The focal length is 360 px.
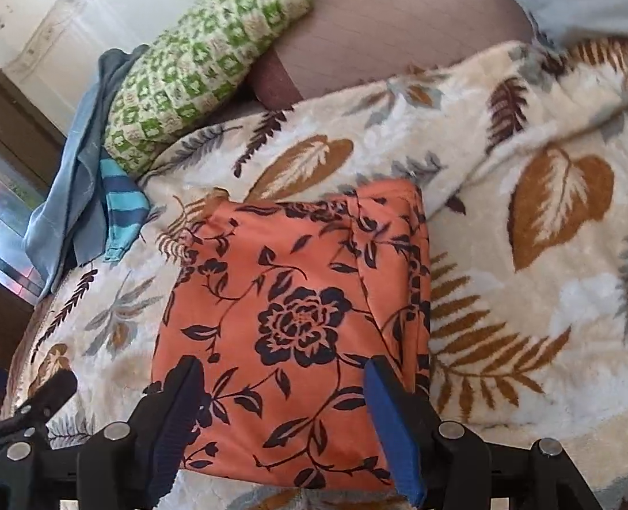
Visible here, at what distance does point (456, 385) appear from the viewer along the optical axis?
0.741 feet

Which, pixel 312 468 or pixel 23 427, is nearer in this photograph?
pixel 23 427

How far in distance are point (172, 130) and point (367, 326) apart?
566mm

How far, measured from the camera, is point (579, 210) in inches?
9.53

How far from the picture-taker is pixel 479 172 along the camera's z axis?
1.063 ft

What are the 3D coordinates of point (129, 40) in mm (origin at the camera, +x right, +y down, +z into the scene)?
(-547, -674, 838)

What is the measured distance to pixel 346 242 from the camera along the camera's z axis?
283 mm

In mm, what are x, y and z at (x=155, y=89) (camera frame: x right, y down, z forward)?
(-291, -317, 569)

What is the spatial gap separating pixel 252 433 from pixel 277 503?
6.9cm

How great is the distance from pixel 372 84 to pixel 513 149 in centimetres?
27.1

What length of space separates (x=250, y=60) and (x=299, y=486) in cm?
61.7

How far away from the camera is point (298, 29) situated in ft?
1.76

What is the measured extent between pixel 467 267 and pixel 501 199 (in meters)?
0.08

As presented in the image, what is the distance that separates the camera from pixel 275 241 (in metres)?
0.33

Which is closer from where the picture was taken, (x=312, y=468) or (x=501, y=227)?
(x=312, y=468)

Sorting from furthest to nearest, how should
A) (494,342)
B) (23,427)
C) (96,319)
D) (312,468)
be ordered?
(96,319) > (494,342) > (312,468) > (23,427)

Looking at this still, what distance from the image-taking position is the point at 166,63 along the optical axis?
1.817ft

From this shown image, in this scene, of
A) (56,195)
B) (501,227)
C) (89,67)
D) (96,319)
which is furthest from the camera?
(89,67)

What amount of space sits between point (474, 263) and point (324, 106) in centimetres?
36.6

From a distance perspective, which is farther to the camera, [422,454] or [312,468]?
[312,468]

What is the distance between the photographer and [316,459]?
189mm

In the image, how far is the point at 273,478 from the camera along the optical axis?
19.9 centimetres

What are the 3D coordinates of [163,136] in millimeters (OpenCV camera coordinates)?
(-286, -233, 616)
